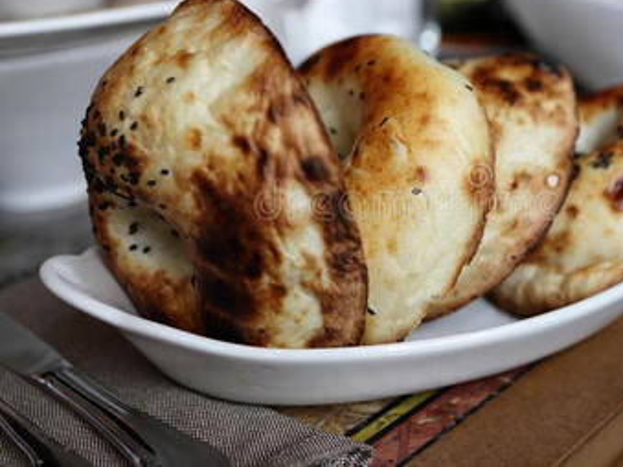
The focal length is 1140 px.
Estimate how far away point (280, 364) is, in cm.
39.2
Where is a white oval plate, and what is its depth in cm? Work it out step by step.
Location: (344, 364)
Endpoints: (41, 276), (620, 315)
Apparent span = sqrt((620 - 41)^2 + (315 - 276)^2) = 580 px
Physical span ≈ 21.0 cm
Depth = focal length * physical span / apparent span = 1140 * 21.0 / 580 = 41.3 cm
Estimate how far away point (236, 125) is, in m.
0.385
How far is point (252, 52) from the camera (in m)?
0.390
